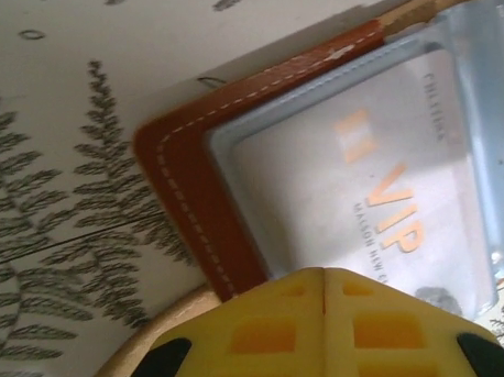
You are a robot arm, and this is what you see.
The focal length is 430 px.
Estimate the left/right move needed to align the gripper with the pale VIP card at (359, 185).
right: 0.008 meters
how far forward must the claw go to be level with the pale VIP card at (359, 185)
0.016 meters
